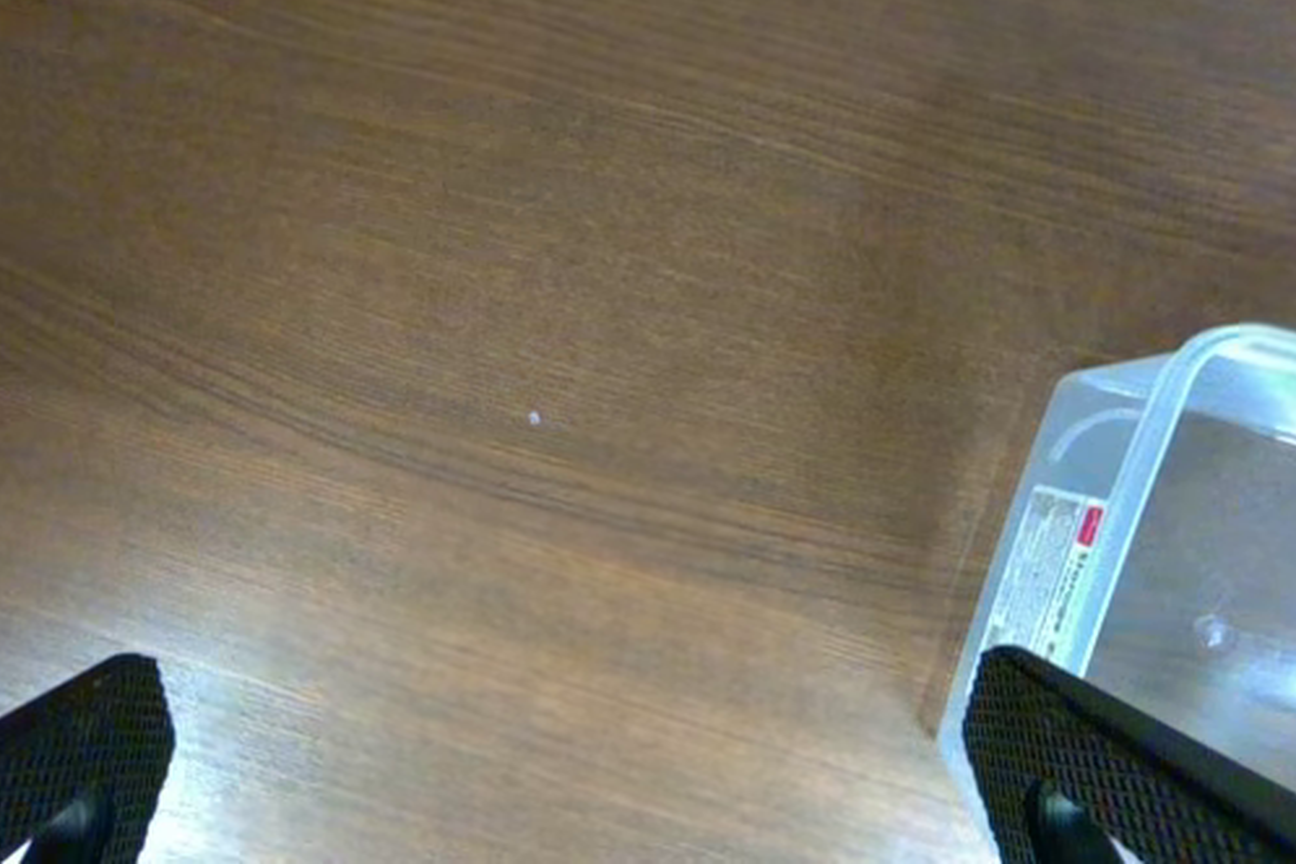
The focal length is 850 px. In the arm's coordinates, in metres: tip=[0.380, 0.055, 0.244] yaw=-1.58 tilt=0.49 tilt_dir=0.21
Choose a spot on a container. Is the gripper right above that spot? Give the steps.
Container: pixel (1201, 566)
Where the gripper would land: (640, 492)
Offset right in the picture ≈ 0.217 m
Offset up in the picture ≈ -0.023 m
Picture right, in the arm's axes = (cos(yaw), sin(yaw)) = (cos(-1.58), sin(-1.58)) = (-0.009, -1.000)
Picture up, in the arm's axes = (-sin(yaw), cos(yaw)) = (1.000, -0.009)
Move = offset right × picture right + offset up × picture up = 0.217 × (-0.009, -1.000) + (-0.023) × (1.000, -0.009) = (-0.025, -0.217) m
Goal = tip + move = (0.380, 0.055) + (-0.025, -0.217) = (0.355, -0.162) m
Distance to move = √((-0.025)² + (-0.217)²) = 0.218 m
Lined up (within 0.02 m)? 0.218 ≥ 0.02, so no
